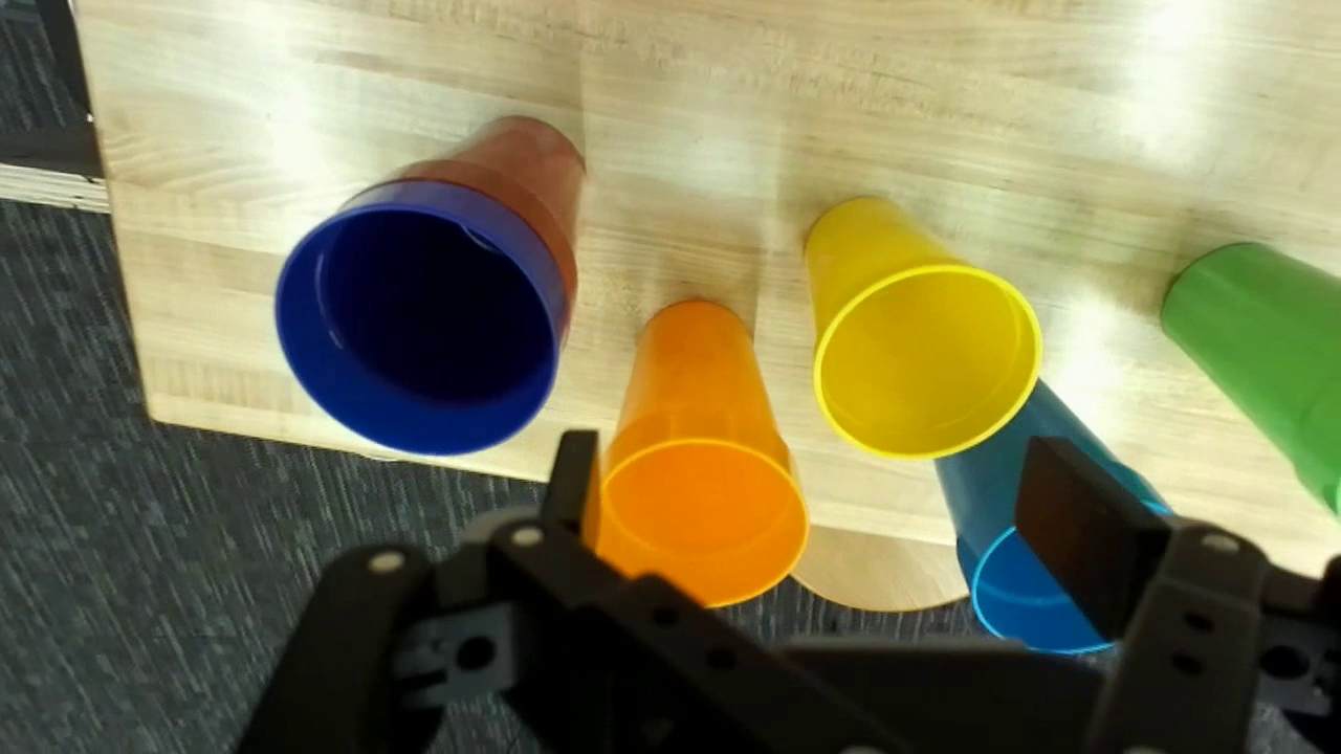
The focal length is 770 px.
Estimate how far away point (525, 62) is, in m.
0.36
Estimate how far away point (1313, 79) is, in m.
0.36
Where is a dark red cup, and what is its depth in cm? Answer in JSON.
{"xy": [524, 182], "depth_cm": 27.1}
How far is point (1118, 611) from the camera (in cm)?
12.9
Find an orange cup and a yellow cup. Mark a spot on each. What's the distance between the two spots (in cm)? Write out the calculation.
Orange cup: at (705, 472), depth ≈ 36.7 cm
Yellow cup: at (917, 335), depth ≈ 36.9 cm
Difference across the image ≈ 12.1 cm
Depth difference = 36.9 − 36.7 = 0.2 cm
Distance = √(difference across the image² + depth difference²) = √(12.1² + 0.2²) = 12.1 cm
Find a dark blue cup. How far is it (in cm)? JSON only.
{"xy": [419, 325], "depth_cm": 31.0}
